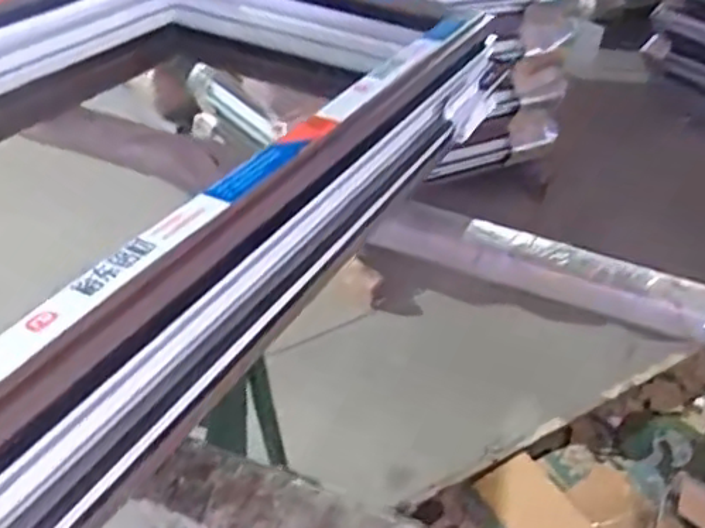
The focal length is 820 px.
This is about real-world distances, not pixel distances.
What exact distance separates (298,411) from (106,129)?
1051 millimetres

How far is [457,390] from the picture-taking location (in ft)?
6.22

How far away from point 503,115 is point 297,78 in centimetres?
110.8

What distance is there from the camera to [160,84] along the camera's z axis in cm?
232.1

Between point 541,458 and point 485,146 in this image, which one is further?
point 485,146

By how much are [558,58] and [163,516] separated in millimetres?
1734

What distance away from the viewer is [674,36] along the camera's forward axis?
2676 mm

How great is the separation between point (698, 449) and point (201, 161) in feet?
2.11

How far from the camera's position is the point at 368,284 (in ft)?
6.28

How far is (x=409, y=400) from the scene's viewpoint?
1.89 m

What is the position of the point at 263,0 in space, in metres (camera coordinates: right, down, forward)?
(-0.106, -0.316, 0.986)

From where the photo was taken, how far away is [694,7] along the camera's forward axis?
8.248 feet

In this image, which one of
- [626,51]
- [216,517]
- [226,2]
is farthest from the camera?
[626,51]

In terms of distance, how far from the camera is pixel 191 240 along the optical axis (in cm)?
51.9

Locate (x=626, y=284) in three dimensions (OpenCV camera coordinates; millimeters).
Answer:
(255, 19, 745)

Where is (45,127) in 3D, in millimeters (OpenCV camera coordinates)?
(-356, -158, 970)

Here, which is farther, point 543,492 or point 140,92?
point 140,92

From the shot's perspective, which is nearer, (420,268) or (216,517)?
(216,517)

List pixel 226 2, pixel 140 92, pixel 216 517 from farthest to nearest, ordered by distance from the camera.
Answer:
1. pixel 140 92
2. pixel 226 2
3. pixel 216 517

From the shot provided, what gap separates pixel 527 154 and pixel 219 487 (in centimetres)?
190.2

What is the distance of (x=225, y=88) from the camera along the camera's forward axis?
2.08 metres

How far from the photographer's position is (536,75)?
198.5 cm

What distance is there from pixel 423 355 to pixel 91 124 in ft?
3.73
